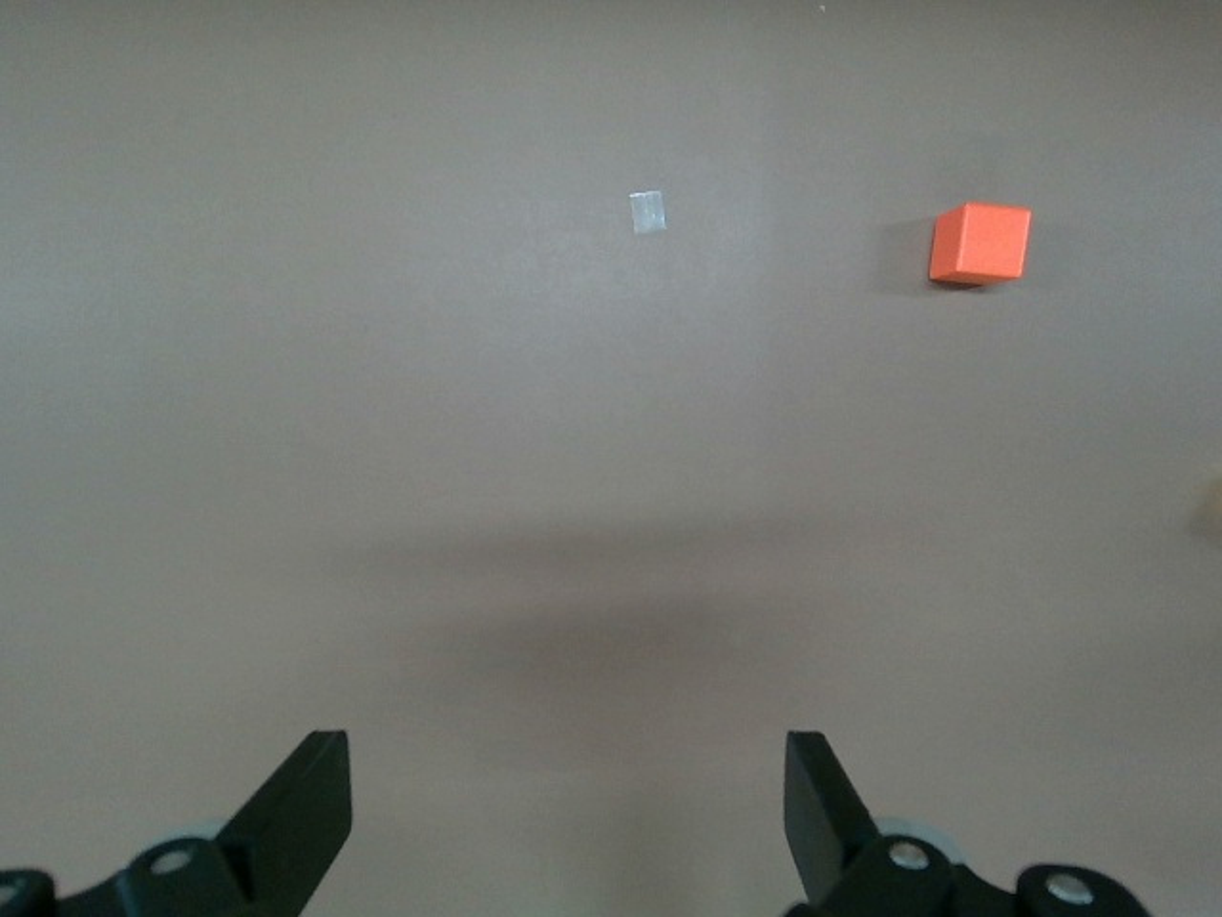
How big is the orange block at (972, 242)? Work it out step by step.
Actual size ≈ 6.3 cm
Edge pixels: (935, 238), (1026, 249)
Size in the image = √((1026 - 935)² + (249 - 238)²) = 92 px
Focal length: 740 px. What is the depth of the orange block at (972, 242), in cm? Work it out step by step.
Distance from the camera = focal length · actual size / size in the image = 740 · 6.3 / 92 = 50.7 cm
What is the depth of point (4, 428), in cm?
58.0
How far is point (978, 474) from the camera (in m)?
0.601
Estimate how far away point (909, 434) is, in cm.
59.6
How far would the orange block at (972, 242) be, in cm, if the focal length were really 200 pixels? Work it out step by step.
Distance from the camera = focal length · actual size / size in the image = 200 · 6.3 / 92 = 13.7 cm
